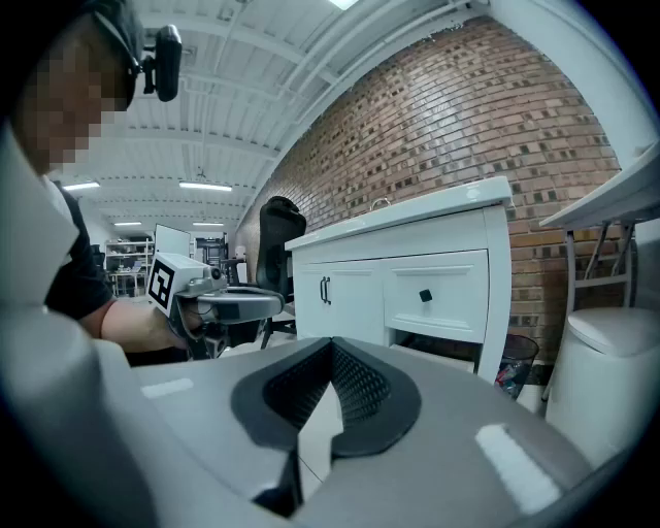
the point at 211,162-to-point at 195,241 depth gap	134.9 centimetres
the point at 454,218-to-point at 288,263 depth gap	83.0 centimetres
the point at 465,235-to-point at 290,242 depth gap	61.0 centimetres
the point at 461,319 camera distance	29.8 centimetres
